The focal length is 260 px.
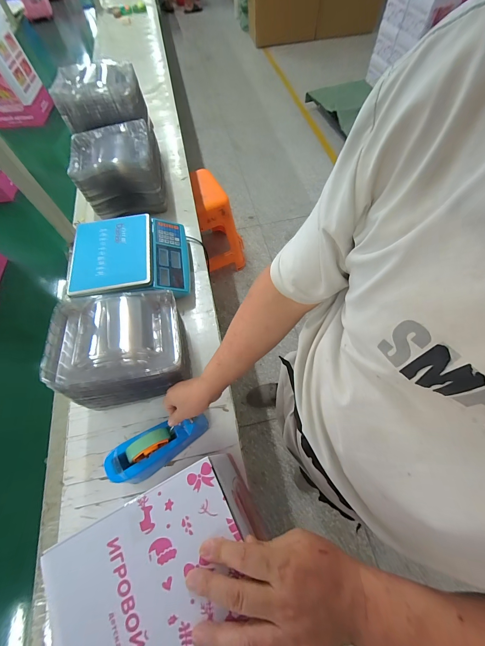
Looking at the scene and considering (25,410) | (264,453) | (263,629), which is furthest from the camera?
(264,453)

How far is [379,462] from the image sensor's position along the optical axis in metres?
0.240

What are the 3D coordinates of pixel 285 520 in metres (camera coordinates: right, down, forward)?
(0.182, 0.828, 1.078)

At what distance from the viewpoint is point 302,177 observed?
6.388 feet

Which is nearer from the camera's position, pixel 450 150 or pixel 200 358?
pixel 450 150

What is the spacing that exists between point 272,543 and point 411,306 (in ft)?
0.918

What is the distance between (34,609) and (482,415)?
0.790 meters

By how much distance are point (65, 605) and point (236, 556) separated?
18.2 centimetres

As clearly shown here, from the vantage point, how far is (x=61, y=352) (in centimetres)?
54.4

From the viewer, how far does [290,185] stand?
195.2cm

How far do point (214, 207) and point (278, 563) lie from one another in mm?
1287

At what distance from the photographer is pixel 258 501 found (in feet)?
3.589

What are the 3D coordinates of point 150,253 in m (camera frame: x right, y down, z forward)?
(-0.261, -0.199, 0.731)

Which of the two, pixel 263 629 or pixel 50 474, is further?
pixel 50 474

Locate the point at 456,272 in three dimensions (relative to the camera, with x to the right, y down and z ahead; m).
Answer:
(0.127, -0.030, 0.152)

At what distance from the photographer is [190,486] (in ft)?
0.977

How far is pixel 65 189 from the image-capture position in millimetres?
1358

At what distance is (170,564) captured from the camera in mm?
268

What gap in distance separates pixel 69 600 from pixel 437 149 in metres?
0.499

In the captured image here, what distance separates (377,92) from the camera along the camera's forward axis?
0.615ft

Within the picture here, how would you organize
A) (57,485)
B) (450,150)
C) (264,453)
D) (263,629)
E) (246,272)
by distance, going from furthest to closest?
(246,272) → (264,453) → (57,485) → (263,629) → (450,150)

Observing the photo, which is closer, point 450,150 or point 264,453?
point 450,150

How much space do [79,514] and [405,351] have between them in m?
0.693
